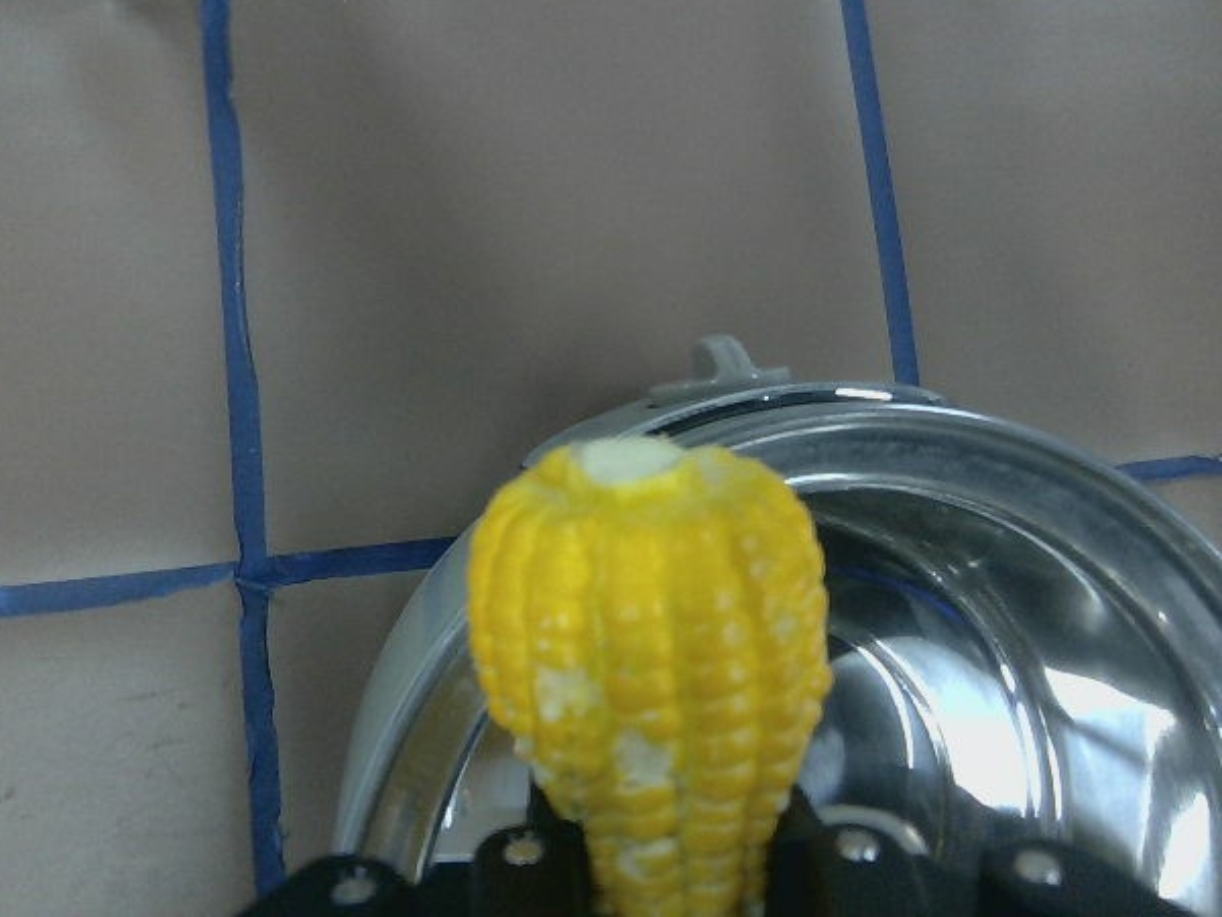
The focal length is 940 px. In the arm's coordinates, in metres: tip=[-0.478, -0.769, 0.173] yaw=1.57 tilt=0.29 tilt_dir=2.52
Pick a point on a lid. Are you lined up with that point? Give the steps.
Lid: pixel (1025, 631)
Where the gripper would land: (650, 770)
Gap right in the image: about 0.135 m
Gap up in the image: about 0.010 m
Image right, in the arm's axes = (cos(yaw), sin(yaw)) = (cos(1.57), sin(1.57)) = (0.001, 1.000)
Image up, in the arm's axes = (-sin(yaw), cos(yaw)) = (-1.000, 0.001)
Move = gap right * image right + gap up * image up = 0.135 * (0.001, 1.000) + 0.010 * (-1.000, 0.001) = (-0.010, 0.135) m
New position = tip + move = (-0.478, -0.769) + (-0.010, 0.135) = (-0.488, -0.634) m
Distance to move = sqrt((-0.010)^2 + 0.135^2) = 0.135 m
Lined up (within 0.02 m)? 0.135 >= 0.02, so no
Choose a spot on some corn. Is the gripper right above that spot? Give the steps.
Corn: pixel (645, 592)
Where the gripper would land: (650, 770)
Gap right in the image: about -0.010 m
Gap up in the image: about 0.032 m
Image right, in the arm's axes = (cos(yaw), sin(yaw)) = (cos(1.57), sin(1.57)) = (0.001, 1.000)
Image up, in the arm's axes = (-sin(yaw), cos(yaw)) = (-1.000, 0.001)
Move = gap right * image right + gap up * image up = -0.010 * (0.001, 1.000) + 0.032 * (-1.000, 0.001) = (-0.032, -0.010) m
New position = tip + move = (-0.478, -0.769) + (-0.032, -0.010) = (-0.510, -0.779) m
Distance to move = sqrt((-0.032)^2 + (-0.010)^2) = 0.034 m
Lined up (within 0.02 m)? 0.034 >= 0.02, so no
